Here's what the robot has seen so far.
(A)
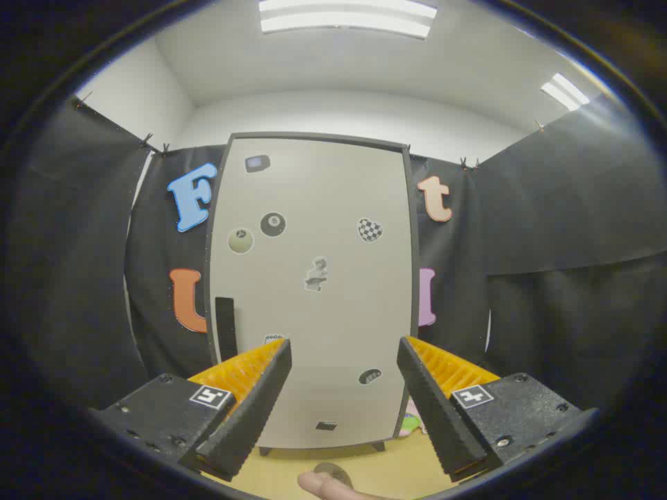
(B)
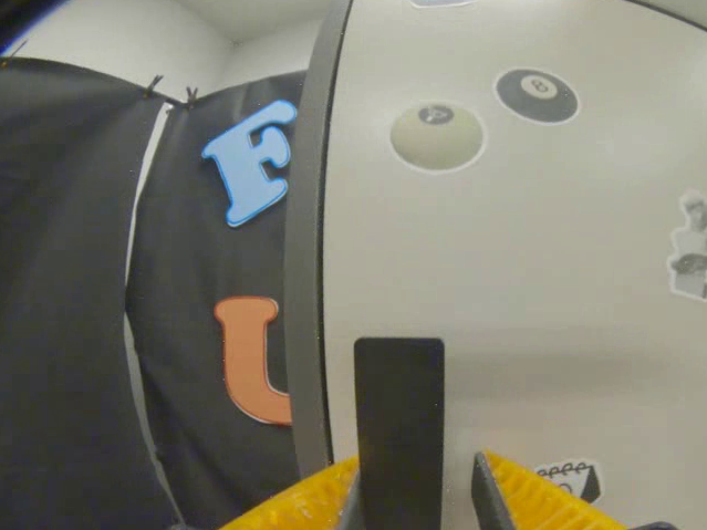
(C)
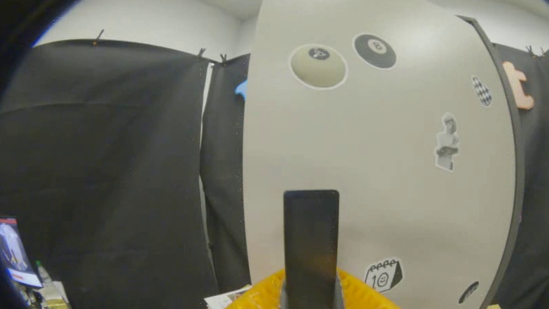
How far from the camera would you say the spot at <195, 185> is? The camera is 101.5 centimetres from the spot at <195, 185>.
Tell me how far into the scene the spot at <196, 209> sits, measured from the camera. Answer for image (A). It's roughly 88.4 centimetres from the lens.
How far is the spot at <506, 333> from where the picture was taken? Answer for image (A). 74.4 centimetres from the camera.
